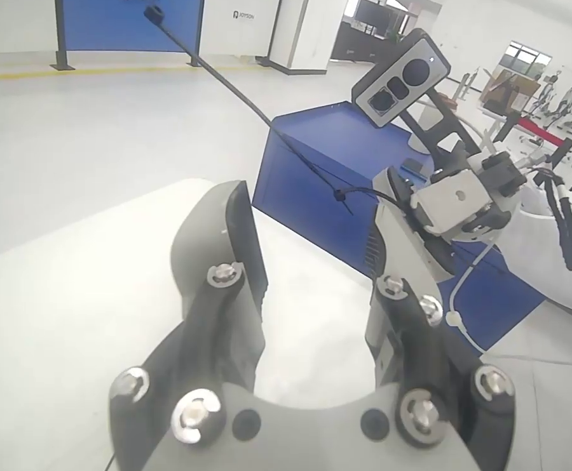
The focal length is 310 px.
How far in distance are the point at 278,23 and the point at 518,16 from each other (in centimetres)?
445.3

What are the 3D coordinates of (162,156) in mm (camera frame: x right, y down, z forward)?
(-759, -487, 1912)

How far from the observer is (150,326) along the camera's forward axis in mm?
402

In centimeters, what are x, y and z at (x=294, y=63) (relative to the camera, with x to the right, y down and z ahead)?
(11.0, -240.9, 410.7)

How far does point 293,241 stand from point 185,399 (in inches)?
21.06

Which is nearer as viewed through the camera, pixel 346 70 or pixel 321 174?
pixel 321 174

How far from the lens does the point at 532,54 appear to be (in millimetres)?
4696

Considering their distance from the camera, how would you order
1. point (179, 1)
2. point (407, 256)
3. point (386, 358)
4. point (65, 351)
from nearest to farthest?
point (386, 358) < point (407, 256) < point (65, 351) < point (179, 1)

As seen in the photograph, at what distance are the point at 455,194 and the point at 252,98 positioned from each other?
10.833 feet

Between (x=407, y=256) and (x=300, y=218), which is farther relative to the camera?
(x=300, y=218)

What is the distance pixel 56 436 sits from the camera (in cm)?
29.8

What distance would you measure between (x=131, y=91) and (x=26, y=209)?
1605mm

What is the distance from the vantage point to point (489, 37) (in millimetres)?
4981

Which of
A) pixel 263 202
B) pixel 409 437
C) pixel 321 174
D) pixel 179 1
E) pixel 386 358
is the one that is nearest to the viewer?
pixel 409 437

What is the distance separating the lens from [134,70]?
291.8cm

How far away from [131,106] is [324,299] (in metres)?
2.429

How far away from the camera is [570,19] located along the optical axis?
4182 mm

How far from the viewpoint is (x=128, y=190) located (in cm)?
159.9

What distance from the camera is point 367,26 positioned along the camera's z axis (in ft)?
17.252

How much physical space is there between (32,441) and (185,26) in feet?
12.380

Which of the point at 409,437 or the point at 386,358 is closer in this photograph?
the point at 409,437

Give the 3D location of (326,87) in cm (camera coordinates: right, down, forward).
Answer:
(57.2, -213.1, 420.2)

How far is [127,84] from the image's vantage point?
260.7 centimetres
